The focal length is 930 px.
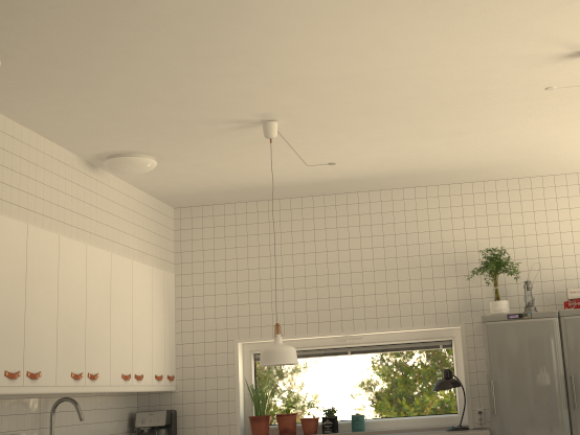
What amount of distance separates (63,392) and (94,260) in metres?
0.96

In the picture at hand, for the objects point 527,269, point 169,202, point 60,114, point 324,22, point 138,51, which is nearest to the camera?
point 324,22

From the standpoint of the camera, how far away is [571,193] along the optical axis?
7409mm

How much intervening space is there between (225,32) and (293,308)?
3.84m

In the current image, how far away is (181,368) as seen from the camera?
7854 millimetres

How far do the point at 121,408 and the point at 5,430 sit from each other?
5.87 ft

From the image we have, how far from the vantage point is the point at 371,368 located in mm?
7696

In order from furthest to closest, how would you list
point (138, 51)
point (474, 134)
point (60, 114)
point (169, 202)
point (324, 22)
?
point (169, 202) > point (474, 134) > point (60, 114) > point (138, 51) > point (324, 22)

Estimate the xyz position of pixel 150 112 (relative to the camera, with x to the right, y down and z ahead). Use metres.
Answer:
(-0.80, -0.61, 5.42)

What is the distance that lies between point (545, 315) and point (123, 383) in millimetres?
3092

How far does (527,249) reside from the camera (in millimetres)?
7411

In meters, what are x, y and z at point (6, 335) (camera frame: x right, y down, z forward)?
(-1.52, 0.63, 5.25)

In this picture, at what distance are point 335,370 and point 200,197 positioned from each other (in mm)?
1814

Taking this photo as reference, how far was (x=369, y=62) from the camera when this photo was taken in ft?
15.4

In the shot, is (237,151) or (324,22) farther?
(237,151)

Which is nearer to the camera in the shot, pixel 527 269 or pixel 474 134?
pixel 474 134

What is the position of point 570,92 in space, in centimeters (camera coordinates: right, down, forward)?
(164, -73, 531)

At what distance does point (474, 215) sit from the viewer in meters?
7.55

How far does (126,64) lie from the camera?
463cm

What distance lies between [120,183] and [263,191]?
1.20 m

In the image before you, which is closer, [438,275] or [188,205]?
[438,275]

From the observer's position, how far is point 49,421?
6.39m

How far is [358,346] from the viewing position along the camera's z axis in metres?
7.75
